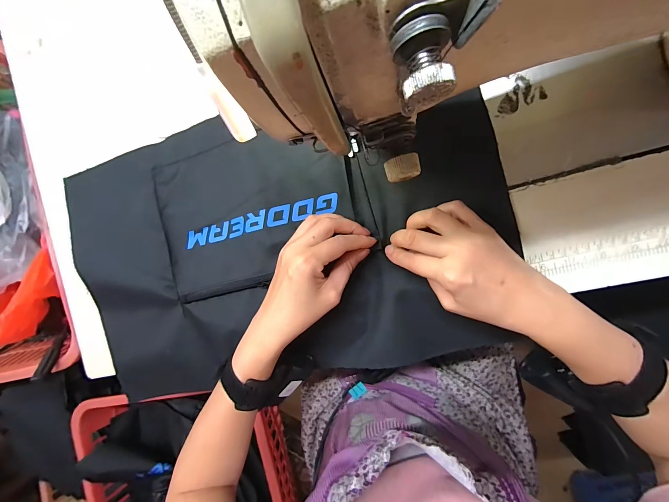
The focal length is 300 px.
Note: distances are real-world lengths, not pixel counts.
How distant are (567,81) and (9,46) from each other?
0.657 meters

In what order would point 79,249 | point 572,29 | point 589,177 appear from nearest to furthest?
point 572,29, point 589,177, point 79,249

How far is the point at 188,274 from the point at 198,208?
7.7 centimetres

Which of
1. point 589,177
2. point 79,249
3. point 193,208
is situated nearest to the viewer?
point 589,177

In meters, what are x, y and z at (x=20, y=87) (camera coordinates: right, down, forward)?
(-0.414, -0.215, 0.392)

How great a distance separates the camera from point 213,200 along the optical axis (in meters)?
0.337

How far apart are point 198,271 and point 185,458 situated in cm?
19.3

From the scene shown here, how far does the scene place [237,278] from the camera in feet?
1.112

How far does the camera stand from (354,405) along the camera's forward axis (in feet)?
1.414

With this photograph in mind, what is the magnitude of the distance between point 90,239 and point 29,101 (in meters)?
0.212

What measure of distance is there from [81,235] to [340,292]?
1.131 ft

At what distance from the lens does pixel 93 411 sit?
0.559 m

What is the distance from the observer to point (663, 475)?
253 millimetres

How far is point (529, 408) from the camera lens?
101.3 centimetres

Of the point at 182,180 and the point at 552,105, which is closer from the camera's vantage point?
the point at 552,105

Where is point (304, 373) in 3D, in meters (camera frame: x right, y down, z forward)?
(-0.033, 0.132, 0.324)

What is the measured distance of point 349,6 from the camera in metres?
0.084

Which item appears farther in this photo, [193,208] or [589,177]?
[193,208]

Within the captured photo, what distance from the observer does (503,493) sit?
25.4 cm

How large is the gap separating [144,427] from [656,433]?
0.765 meters

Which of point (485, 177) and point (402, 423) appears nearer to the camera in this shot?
point (485, 177)

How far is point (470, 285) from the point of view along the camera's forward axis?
236 mm

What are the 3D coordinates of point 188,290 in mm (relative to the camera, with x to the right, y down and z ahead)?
(-170, 46, 345)
